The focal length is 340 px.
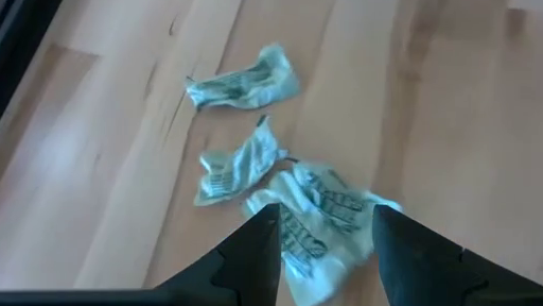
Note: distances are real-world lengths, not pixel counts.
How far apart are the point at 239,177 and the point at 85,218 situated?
9.1cm

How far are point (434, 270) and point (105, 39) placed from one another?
0.23 meters

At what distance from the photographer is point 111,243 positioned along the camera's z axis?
18.2 centimetres

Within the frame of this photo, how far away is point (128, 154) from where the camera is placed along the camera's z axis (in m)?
0.20

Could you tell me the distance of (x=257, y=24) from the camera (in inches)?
7.81

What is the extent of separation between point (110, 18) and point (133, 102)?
0.213 ft

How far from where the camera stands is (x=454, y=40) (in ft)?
0.55

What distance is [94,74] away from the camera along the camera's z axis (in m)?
0.22

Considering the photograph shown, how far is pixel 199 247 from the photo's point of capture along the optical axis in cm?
17.0

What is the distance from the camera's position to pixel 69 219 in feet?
0.63

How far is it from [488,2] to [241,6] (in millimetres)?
134

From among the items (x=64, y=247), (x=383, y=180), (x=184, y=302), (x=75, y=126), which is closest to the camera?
(x=184, y=302)

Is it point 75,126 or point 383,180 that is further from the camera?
point 75,126

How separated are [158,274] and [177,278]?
120 mm

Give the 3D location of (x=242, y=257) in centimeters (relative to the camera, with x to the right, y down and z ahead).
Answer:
(-0.6, 2.1, 7.1)

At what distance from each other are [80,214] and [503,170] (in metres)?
0.21

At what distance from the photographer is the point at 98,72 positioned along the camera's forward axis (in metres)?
0.22

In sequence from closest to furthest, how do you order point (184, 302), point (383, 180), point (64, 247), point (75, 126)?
point (184, 302), point (383, 180), point (64, 247), point (75, 126)

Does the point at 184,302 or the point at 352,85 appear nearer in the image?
the point at 184,302

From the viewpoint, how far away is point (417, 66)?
0.17 meters

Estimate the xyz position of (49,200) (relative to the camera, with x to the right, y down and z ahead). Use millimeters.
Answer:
(-123, 26, 199)

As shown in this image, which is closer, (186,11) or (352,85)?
(352,85)

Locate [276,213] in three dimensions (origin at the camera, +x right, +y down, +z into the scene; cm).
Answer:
(0.2, 1.7, 9.9)
